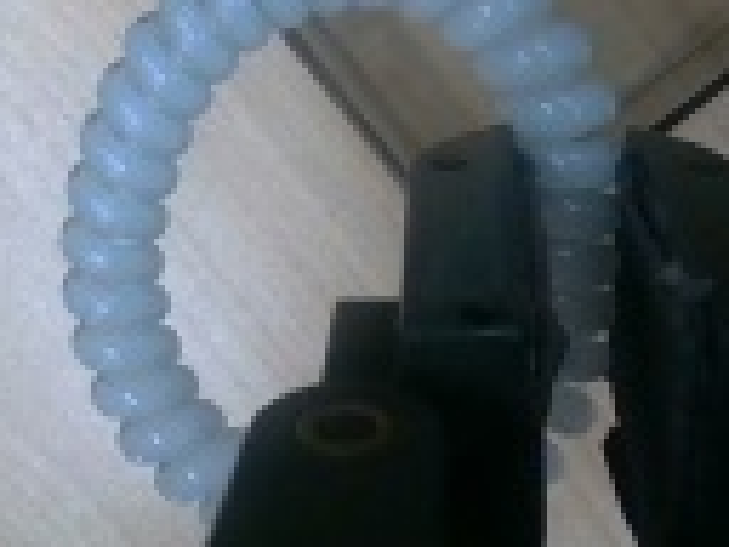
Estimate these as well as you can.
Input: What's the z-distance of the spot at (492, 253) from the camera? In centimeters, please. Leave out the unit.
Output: 8.5
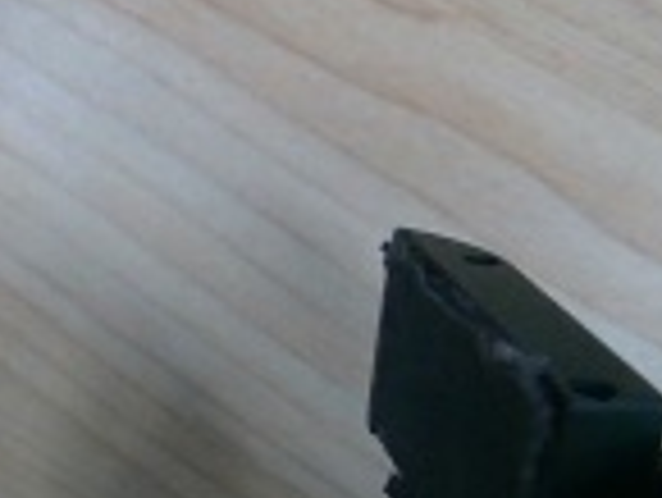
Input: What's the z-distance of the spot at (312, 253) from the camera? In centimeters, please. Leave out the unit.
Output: 14.3
